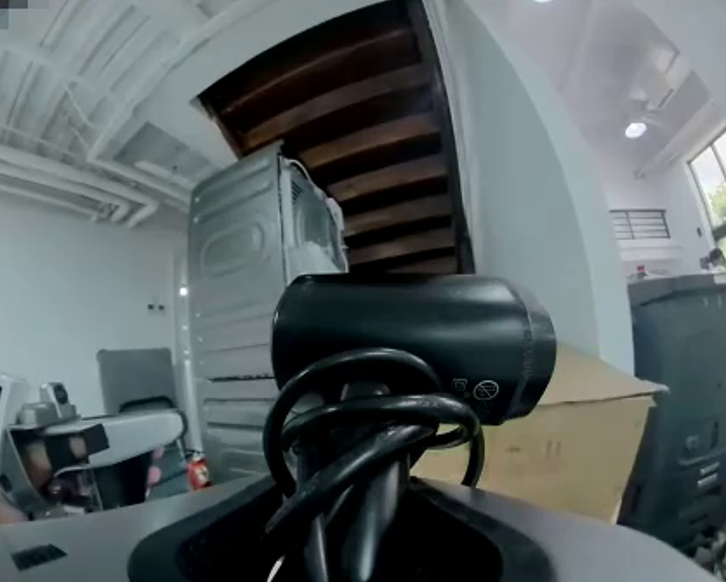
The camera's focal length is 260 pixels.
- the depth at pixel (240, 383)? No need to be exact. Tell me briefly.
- About 80 cm from the camera.
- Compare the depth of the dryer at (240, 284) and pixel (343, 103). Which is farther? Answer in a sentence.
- Pixel (343, 103), it's more distant.
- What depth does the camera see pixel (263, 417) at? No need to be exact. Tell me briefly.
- 75 cm or so.
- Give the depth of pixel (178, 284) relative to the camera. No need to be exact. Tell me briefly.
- Roughly 226 cm from the viewpoint.
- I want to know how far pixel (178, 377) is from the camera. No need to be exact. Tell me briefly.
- Around 198 cm.
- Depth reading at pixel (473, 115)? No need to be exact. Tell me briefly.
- Close to 131 cm.
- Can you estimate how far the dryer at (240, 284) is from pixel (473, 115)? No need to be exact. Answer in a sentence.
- I'd say 146 cm.
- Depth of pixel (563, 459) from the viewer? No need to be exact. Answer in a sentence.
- The camera is 28 cm from pixel (563, 459).
